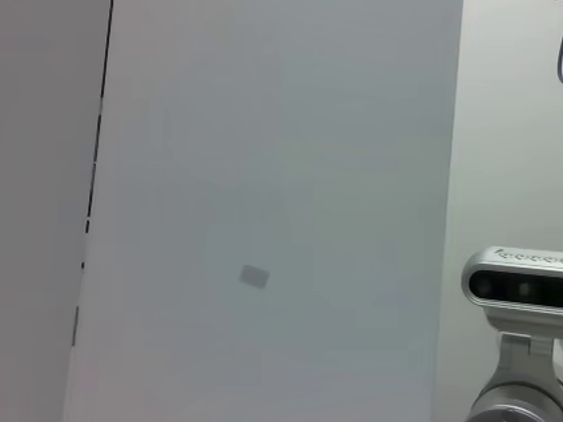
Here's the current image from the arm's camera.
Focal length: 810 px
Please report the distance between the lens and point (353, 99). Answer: Around 84.8cm
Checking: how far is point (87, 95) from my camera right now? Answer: Around 87.6cm
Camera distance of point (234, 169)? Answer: Around 87.2cm
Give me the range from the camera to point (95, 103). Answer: Around 89.4cm
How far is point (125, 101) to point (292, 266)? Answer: Around 26.3cm
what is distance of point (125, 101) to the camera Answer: Around 90.6cm
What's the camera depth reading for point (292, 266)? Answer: Around 84.9cm
